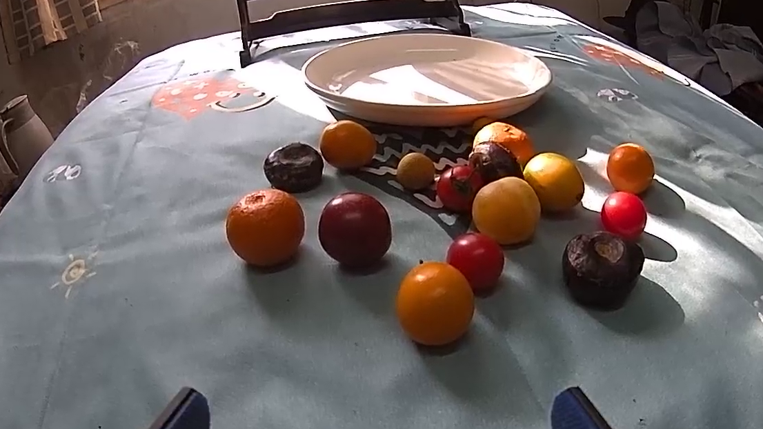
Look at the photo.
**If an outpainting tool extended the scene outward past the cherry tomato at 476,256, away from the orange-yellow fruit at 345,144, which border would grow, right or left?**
right

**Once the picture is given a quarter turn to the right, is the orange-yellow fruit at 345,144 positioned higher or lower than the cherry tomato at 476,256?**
higher

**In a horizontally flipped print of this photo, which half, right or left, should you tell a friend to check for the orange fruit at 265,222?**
right

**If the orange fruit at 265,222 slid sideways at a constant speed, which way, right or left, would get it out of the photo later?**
right

